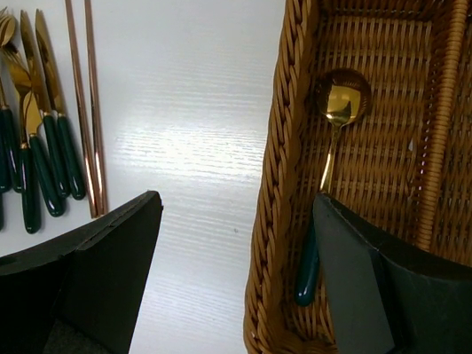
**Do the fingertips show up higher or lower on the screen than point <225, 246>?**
Higher.

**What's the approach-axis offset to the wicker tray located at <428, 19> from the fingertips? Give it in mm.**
163 millimeters.

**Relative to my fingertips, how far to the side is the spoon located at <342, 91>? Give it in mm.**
Right by 76 millimeters.

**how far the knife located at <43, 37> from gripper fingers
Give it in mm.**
309 millimeters.

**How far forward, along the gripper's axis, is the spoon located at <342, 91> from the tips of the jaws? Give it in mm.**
126 millimeters.

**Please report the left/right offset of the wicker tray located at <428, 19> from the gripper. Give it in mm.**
Right by 138 millimeters.

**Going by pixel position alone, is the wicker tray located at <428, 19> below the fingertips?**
No.

